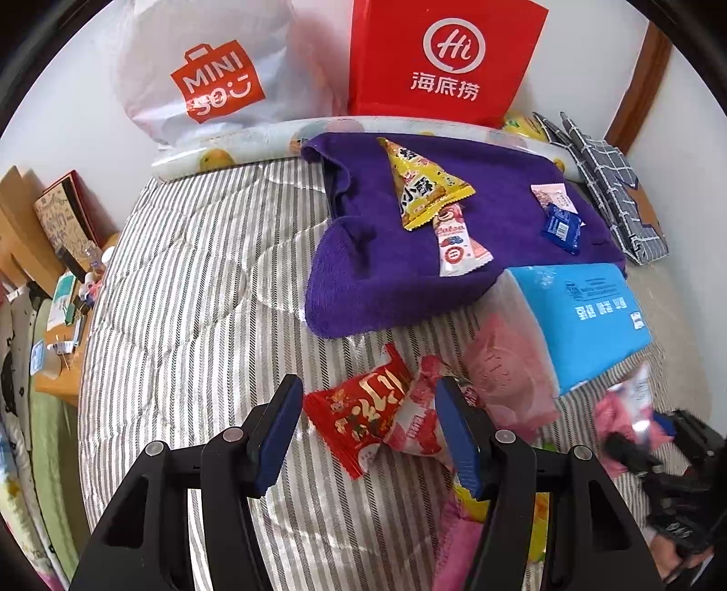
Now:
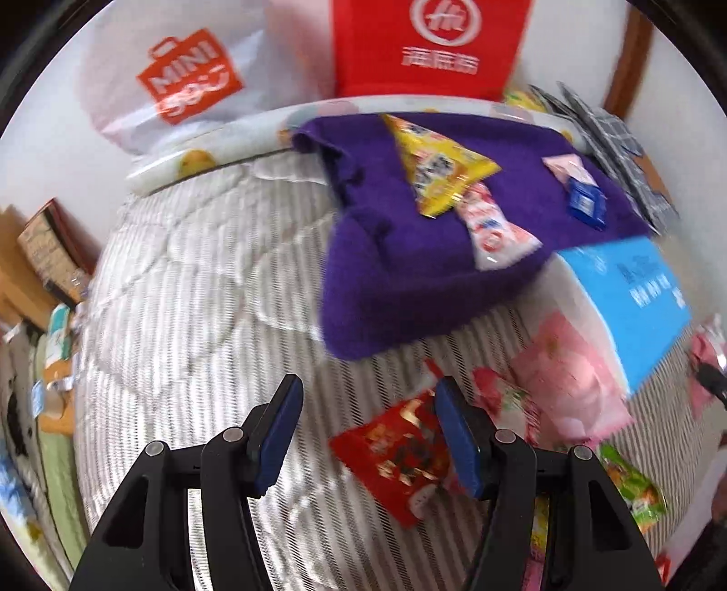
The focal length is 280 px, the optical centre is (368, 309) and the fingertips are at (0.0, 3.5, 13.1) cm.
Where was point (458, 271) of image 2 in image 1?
[423, 275]
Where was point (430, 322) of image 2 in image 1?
[396, 315]
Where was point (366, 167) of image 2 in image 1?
[361, 182]
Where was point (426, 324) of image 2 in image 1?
[393, 317]
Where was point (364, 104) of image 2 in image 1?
[368, 123]
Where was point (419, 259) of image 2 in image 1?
[393, 264]
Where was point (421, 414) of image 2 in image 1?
[374, 383]
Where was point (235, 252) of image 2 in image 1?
[243, 243]
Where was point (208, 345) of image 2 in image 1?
[213, 315]
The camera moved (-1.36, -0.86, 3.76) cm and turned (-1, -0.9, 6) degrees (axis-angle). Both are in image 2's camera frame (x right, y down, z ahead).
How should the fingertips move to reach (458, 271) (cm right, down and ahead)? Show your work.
Same point in image 1: (423, 275)
Lens distortion: too large to triangulate
Depth by eye ≈ 17.0 cm
Right of the camera ≈ 5.7 cm
Down from the camera ≈ -2.5 cm
Offset = (right, down, depth) - fingertips = (5.7, -2.5, 17.0) - (0.0, 3.5, 13.1) = (5.7, -6.0, 3.9) cm
Between the fingers? no
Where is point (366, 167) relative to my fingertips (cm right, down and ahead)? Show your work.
Same point in image 1: (361, 182)
Lens distortion: too large to triangulate
Depth by eye ≈ 22.4 cm
Right of the camera ≈ -0.2 cm
Down from the camera ≈ -12.5 cm
Offset = (right, down, depth) - fingertips = (-0.2, -12.5, 22.4) - (0.0, 3.5, 13.1) = (-0.2, -16.0, 9.3) cm
Between the fingers? no
